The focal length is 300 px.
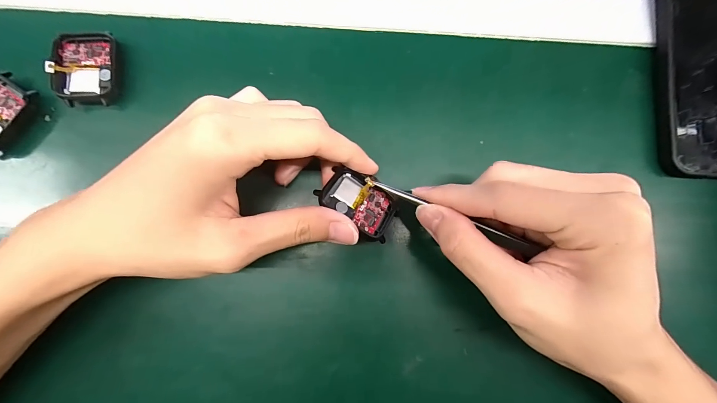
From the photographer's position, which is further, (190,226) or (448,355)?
(448,355)

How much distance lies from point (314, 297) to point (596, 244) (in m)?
0.152

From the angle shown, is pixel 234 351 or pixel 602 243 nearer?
pixel 602 243

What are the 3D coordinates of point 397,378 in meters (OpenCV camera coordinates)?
(0.025, 0.113, 0.192)

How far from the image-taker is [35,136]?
19.6 cm

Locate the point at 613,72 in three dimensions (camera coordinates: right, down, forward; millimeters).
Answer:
(186, -94, 220)

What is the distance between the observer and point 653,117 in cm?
22.0

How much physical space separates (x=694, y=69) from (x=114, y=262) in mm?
488

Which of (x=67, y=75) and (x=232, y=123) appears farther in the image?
(x=67, y=75)

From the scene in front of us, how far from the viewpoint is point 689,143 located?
28.9cm

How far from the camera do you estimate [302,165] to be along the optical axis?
0.192 metres

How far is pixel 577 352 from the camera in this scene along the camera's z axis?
14.1 cm

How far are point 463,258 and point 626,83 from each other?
19.6cm

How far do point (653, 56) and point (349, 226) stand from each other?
0.257 m

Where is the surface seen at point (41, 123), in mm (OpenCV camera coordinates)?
(-206, -50, 196)

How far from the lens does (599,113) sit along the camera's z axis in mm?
217

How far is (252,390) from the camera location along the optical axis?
7.40 inches

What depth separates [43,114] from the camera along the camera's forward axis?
0.194m

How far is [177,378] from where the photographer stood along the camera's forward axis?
18.5 centimetres

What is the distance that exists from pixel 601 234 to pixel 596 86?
6.02 inches

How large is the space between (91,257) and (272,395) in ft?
0.419
